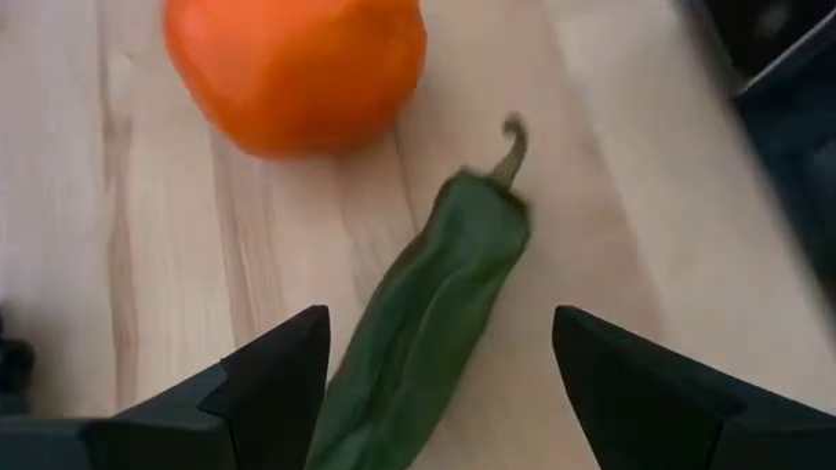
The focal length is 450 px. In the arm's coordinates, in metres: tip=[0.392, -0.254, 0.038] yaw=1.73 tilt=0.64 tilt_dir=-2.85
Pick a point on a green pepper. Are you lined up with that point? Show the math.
Green pepper: pixel (422, 331)
Where the gripper would land if lowered vertically: (440, 336)
Gap right in the picture ≈ -0.005 m
Gap up in the picture ≈ 0.001 m
Picture right, in the arm's axes = (cos(yaw), sin(yaw)) = (cos(1.73), sin(1.73)) = (-0.159, 0.987)
Picture up, in the arm's axes = (-sin(yaw), cos(yaw)) = (-0.987, -0.159)
Move = gap right · picture right + gap up · picture up = -0.005 · (-0.159, 0.987) + 0.001 · (-0.987, -0.159) = (0.000, -0.005) m
Target = tip + move = (0.392, -0.254) + (0.000, -0.005) = (0.392, -0.259) m
Distance to move = √(0.000² + (-0.005)²) = 0.005 m
Lined up (within 0.02 m)? 0.005 < 0.02, so yes
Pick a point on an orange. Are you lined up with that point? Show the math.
Orange: pixel (295, 69)
Where the gripper would land if lowered vertically: (440, 336)
Gap right in the picture ≈ -0.034 m
Gap up in the picture ≈ 0.064 m
Picture right, in the arm's axes = (cos(yaw), sin(yaw)) = (cos(1.73), sin(1.73)) = (-0.159, 0.987)
Picture up, in the arm's axes = (-sin(yaw), cos(yaw)) = (-0.987, -0.159)
Move = gap right · picture right + gap up · picture up = -0.034 · (-0.159, 0.987) + 0.064 · (-0.987, -0.159) = (-0.058, -0.044) m
Target = tip + move = (0.392, -0.254) + (-0.058, -0.044) = (0.334, -0.298) m
Distance to move = √((-0.058)² + (-0.044)²) = 0.073 m
Lined up (within 0.02 m)? 0.073 ≥ 0.02, so no
